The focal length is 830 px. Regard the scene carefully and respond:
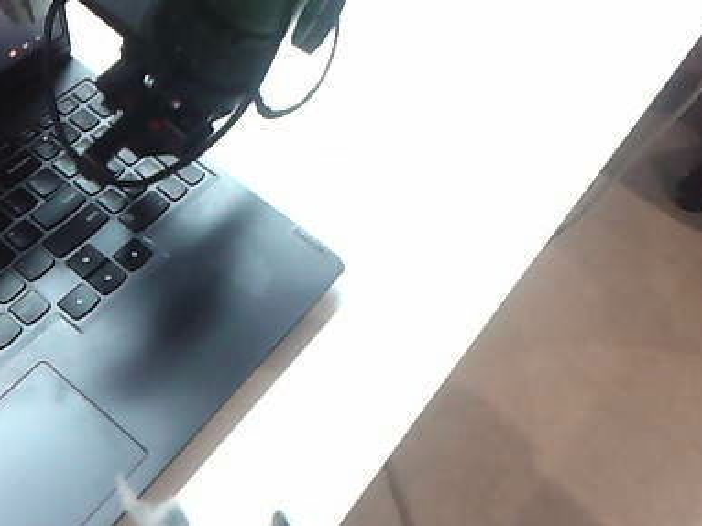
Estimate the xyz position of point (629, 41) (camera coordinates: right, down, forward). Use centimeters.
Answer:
(23.1, -18.5, 69.6)

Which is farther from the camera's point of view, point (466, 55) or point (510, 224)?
point (466, 55)

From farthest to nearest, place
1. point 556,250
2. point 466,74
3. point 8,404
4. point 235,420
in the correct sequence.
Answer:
point 556,250
point 466,74
point 235,420
point 8,404

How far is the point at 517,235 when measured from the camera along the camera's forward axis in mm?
566

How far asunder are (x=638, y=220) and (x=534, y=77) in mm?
1057

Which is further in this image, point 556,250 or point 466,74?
point 556,250

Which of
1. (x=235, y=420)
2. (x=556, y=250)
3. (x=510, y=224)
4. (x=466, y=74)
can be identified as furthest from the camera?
(x=556, y=250)

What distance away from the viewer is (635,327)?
1.495m

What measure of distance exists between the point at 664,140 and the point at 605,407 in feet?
2.127

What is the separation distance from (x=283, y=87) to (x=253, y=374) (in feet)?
0.736

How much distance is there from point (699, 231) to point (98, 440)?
1465mm

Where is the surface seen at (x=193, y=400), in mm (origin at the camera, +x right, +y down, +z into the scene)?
(-83, 72, 437)

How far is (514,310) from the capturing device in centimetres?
146.2

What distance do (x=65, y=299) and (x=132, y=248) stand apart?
0.049 m

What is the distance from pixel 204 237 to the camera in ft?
1.610

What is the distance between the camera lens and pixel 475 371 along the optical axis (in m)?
1.387

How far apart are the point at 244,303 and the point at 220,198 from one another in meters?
0.073

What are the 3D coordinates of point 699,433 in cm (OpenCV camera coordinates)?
(56.1, 27.3, 140.8)

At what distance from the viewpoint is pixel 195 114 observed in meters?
0.395

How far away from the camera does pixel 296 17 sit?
345mm

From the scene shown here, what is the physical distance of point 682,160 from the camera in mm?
1731

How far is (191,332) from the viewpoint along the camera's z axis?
45.7cm

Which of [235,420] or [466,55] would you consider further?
[466,55]
